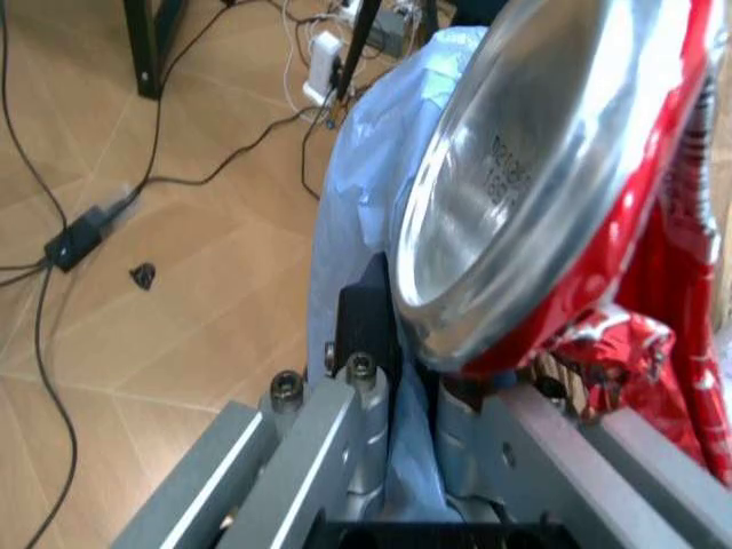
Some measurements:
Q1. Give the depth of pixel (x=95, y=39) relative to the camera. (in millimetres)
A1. Roughly 1093 millimetres

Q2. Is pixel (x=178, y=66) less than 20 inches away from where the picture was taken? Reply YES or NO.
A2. NO

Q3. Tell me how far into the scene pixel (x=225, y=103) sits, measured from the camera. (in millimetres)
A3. Roughly 1137 millimetres

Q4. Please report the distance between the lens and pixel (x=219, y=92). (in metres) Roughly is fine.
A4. Roughly 1.15 metres

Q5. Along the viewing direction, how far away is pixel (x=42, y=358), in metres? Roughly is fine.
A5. Roughly 0.73 metres

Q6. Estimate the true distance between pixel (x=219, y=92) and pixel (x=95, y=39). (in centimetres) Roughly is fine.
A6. Roughly 37 centimetres

